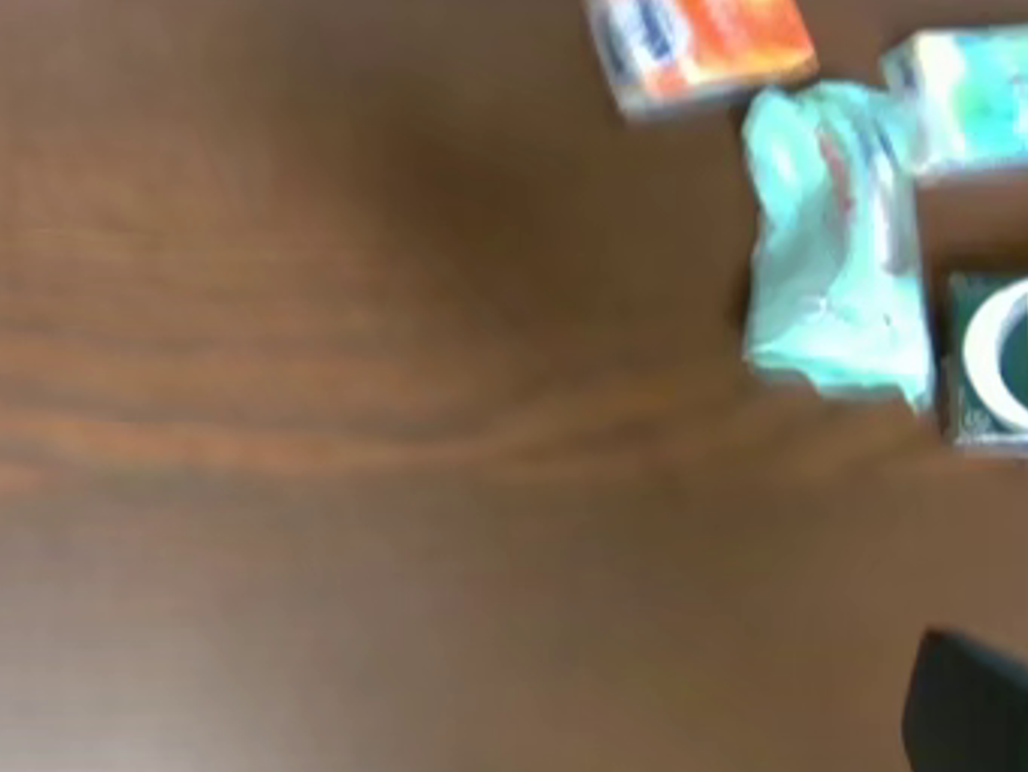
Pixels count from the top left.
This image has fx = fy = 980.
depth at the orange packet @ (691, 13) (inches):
15
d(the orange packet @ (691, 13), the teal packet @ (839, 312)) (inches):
5
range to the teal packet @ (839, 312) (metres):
0.35
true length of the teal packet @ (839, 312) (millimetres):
119
